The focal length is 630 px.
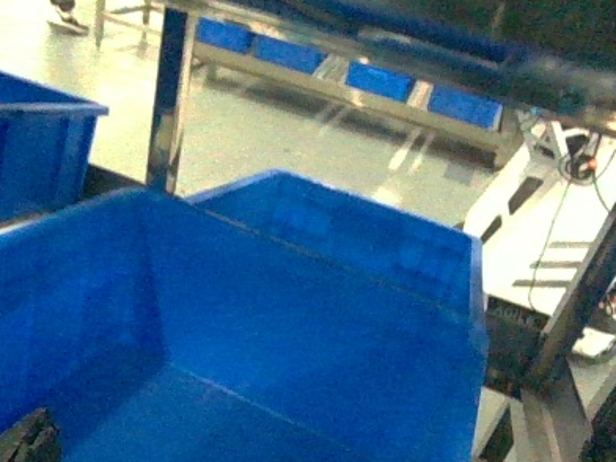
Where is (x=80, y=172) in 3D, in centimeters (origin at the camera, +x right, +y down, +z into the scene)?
(-38.6, -9.9, 105.6)

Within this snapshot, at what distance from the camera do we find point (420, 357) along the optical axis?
52.0 cm

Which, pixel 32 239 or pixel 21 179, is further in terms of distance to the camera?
pixel 21 179

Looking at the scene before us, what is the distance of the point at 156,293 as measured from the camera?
1.927 ft

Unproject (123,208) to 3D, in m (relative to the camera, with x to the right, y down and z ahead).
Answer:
(-0.160, -0.019, 0.538)

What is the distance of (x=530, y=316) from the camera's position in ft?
3.051

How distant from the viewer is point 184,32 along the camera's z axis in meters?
0.921

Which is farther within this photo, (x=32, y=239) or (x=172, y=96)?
(x=172, y=96)

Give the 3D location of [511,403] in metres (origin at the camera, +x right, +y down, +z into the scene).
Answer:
(0.296, 0.254, 0.923)

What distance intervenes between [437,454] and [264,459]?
20.2 centimetres

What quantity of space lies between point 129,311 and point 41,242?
0.568 feet

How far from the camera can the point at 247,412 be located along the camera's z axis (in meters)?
0.573

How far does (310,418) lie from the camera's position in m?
0.572

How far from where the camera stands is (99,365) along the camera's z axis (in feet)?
1.861

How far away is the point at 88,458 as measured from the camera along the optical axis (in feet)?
1.524

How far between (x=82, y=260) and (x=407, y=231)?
0.564m

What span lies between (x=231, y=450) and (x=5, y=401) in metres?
0.188

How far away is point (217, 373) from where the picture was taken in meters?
0.592

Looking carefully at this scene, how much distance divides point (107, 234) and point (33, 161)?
18.51 inches

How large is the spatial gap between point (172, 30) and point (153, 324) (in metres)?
0.489
